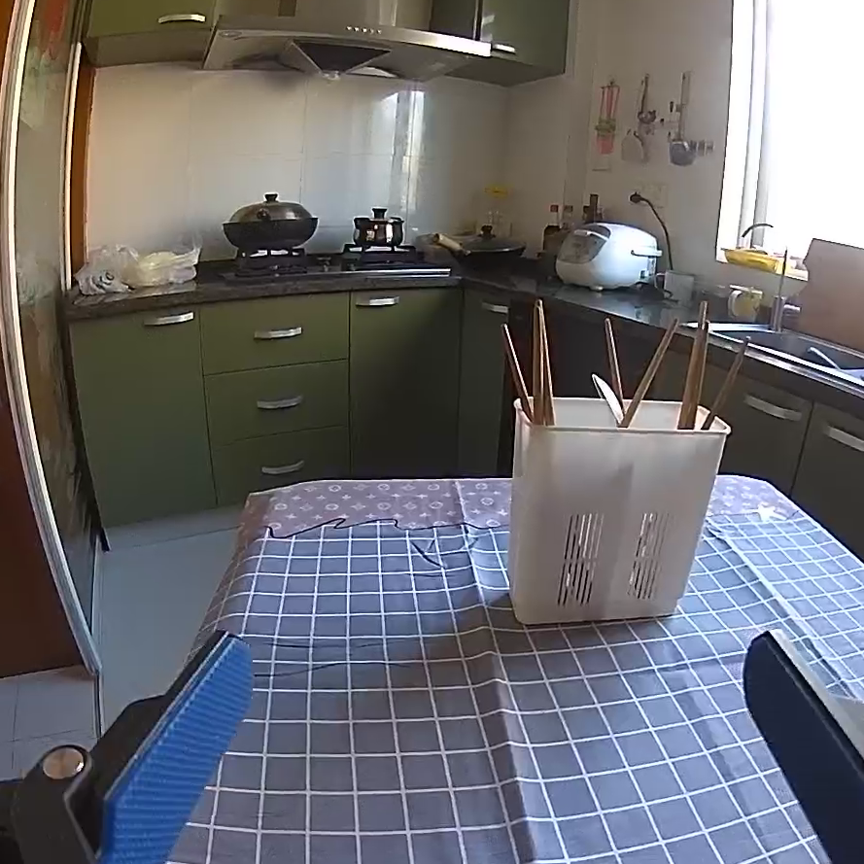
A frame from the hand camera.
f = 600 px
(1) Can you estimate how wide the white utensil holder seen at column 606, row 504 actually is in centimeters? Number only.
Solution: 14.0
(2) For the log: distance between the chopstick seen at column 634, row 412 and the white utensil holder seen at column 606, row 504 in centimeters? Number only.
Solution: 6.6
